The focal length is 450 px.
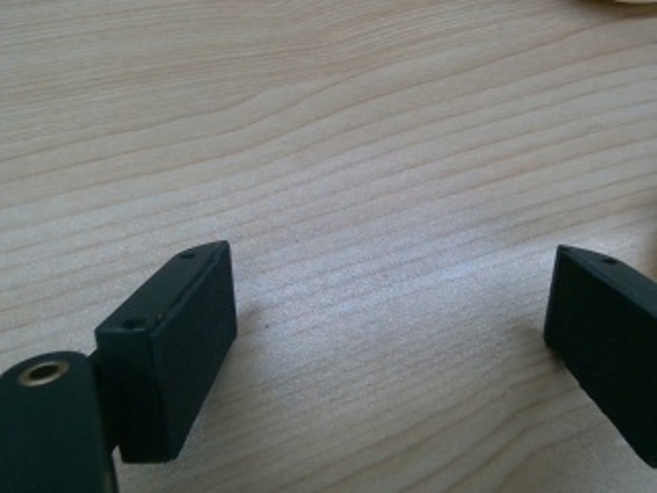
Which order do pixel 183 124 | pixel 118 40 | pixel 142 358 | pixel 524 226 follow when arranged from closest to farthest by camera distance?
pixel 142 358
pixel 524 226
pixel 183 124
pixel 118 40

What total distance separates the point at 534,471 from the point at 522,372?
0.79 inches

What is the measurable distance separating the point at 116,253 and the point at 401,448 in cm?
8.4

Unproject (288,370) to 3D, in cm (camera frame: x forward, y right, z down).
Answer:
(10.0, -0.9, 2.8)

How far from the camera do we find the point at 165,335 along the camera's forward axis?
6.4cm

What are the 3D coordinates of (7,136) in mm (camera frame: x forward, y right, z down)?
(136, -95, -33)

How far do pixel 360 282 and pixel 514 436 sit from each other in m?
0.05

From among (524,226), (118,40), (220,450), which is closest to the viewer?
(220,450)

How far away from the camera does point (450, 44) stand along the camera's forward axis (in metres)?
0.15

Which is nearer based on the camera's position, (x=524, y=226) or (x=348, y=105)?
(x=524, y=226)

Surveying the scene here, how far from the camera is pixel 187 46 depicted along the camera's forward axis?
154 mm

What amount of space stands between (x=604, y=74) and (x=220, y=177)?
0.13m

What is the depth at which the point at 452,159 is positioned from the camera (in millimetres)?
128

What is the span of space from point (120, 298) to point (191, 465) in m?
0.04

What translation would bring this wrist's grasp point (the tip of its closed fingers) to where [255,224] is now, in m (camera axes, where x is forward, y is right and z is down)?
(0.006, -0.034, -0.013)

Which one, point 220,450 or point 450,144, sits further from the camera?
point 450,144

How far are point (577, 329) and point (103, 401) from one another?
0.256 ft

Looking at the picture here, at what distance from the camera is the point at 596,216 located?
0.384 feet

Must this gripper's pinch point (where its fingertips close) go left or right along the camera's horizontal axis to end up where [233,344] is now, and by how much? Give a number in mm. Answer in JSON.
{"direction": "left", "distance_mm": 37}

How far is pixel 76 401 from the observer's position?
0.06 meters

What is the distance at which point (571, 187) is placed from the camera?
122mm

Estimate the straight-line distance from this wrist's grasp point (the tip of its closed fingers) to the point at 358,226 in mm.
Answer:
15

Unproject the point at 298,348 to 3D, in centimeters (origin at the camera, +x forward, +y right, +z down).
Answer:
(10.3, -0.7, 2.3)

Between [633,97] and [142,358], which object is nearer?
[142,358]

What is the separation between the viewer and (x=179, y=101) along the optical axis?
0.14 metres

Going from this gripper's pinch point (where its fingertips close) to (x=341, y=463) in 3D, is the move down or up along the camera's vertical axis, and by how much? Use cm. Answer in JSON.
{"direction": "down", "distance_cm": 3.7}

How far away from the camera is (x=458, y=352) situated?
10.1 centimetres
